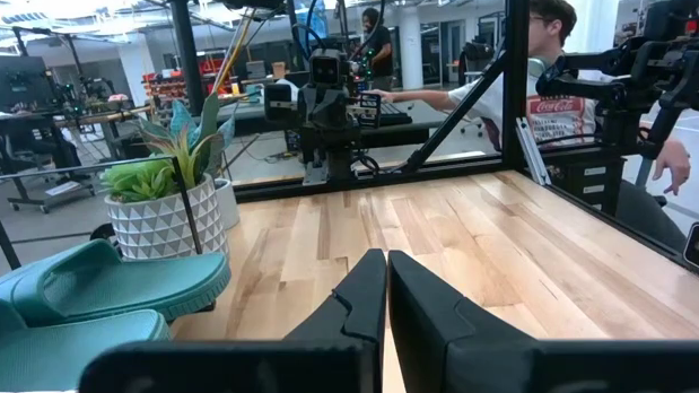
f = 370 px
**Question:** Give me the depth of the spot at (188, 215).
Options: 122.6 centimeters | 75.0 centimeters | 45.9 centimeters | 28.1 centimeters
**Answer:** 45.9 centimeters

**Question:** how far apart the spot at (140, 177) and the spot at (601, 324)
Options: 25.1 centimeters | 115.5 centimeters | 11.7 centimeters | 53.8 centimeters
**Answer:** 53.8 centimeters

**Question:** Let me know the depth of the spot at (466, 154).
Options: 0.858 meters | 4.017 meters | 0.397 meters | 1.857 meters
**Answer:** 0.858 meters

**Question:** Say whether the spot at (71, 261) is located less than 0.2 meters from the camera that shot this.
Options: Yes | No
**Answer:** No

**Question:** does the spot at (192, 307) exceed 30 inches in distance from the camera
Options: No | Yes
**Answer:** No

